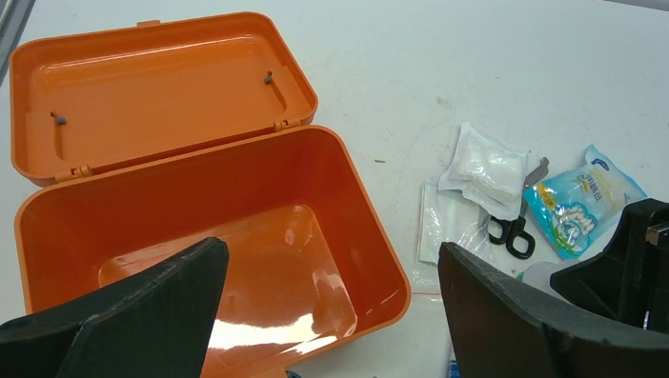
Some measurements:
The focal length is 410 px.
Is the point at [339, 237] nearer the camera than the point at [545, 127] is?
Yes.
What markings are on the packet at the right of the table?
The packet is light blue with yellow and white printing on it.
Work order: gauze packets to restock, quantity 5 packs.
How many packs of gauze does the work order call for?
5 packs
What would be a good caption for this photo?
An empty orange box lies open on a pale table beside scissors and small packets.
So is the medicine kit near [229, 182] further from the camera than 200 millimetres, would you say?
Yes.
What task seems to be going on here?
Packing a first aid kit
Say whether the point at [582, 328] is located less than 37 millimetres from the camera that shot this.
No.
